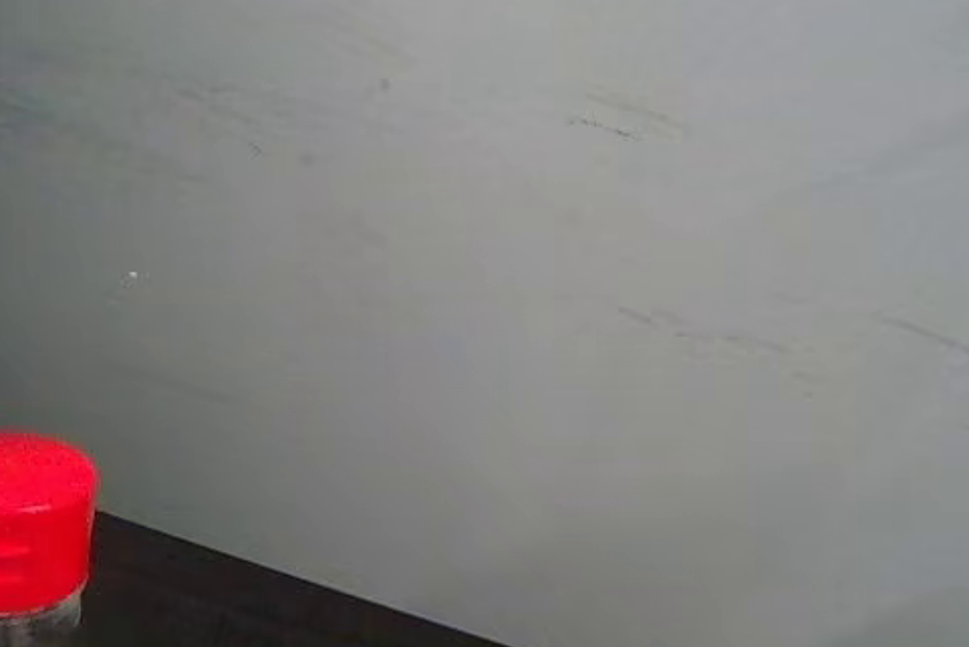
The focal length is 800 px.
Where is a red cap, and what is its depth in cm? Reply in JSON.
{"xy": [3, 498], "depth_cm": 13.2}
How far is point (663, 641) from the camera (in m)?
0.740
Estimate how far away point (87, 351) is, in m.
0.727
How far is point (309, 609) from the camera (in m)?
0.407
